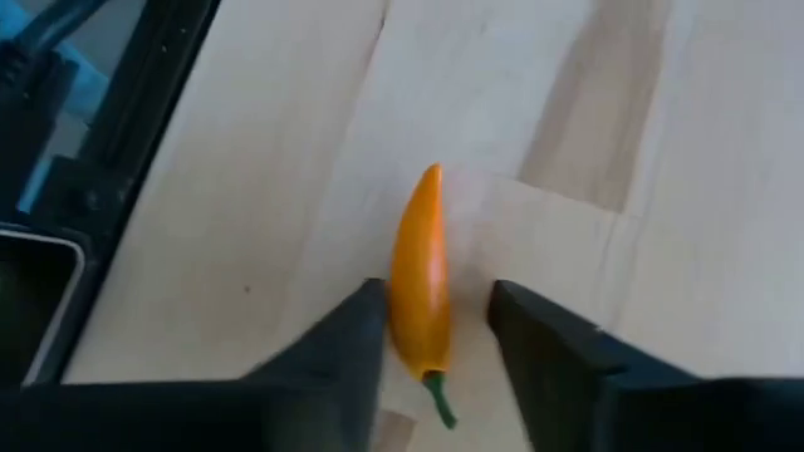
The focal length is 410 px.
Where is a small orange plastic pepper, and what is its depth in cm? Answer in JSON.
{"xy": [421, 283], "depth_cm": 8.9}
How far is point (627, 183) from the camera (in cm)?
10.5
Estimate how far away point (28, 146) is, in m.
0.104
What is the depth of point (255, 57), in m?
0.111
